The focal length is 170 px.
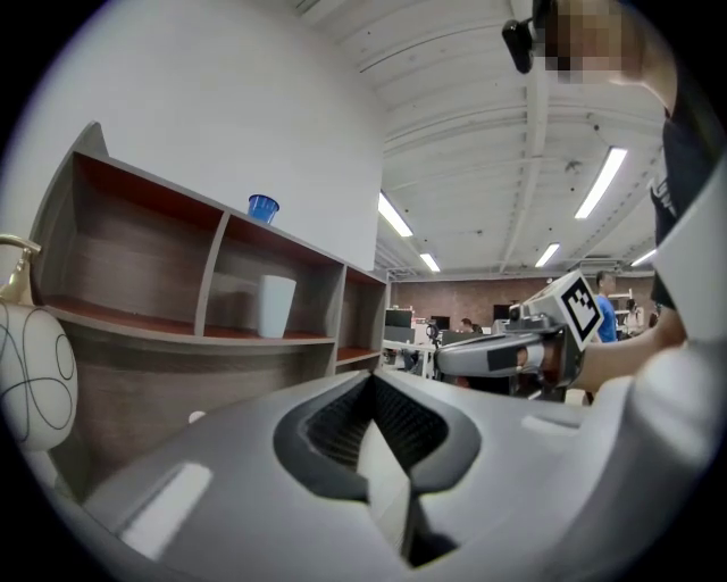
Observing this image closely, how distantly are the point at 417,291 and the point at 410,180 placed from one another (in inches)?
145.96

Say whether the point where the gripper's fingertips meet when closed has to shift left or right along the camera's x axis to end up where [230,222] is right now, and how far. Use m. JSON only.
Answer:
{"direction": "left", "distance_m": 0.259}

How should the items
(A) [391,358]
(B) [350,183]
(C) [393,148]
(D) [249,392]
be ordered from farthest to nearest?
1. (A) [391,358]
2. (C) [393,148]
3. (B) [350,183]
4. (D) [249,392]

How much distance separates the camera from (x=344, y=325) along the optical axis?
0.662m

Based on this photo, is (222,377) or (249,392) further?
(249,392)

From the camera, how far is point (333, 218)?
2.060 ft

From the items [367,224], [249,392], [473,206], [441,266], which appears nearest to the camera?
[249,392]

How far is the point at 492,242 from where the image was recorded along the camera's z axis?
313.3cm

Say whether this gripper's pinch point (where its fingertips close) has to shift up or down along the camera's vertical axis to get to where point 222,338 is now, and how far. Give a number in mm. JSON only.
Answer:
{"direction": "down", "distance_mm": 23}

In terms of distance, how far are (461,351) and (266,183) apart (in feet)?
1.901

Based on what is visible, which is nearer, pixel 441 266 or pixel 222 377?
pixel 222 377

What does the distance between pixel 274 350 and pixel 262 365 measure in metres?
0.049

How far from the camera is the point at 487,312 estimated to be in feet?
13.715

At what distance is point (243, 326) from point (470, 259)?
4.887 m

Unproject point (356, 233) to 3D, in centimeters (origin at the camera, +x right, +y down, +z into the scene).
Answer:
(-4.4, -25.6, 74.5)

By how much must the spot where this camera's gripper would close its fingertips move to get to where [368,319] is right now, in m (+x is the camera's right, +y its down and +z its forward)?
(0.003, 0.067, 0.583)

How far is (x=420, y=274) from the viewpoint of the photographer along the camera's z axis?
16.415ft

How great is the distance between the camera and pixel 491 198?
1.989 meters

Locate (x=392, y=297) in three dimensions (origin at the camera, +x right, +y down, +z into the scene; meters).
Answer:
(0.854, 0.212, 5.460)

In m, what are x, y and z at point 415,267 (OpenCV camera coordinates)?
(1.340, -0.626, 4.542)

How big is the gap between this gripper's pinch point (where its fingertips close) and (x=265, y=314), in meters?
0.284

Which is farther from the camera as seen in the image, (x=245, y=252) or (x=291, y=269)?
(x=291, y=269)

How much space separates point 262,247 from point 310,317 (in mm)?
246

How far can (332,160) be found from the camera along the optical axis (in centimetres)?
60.8

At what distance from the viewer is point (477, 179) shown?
1.734m

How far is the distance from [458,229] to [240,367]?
356.2 centimetres

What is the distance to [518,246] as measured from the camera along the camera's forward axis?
302.5cm
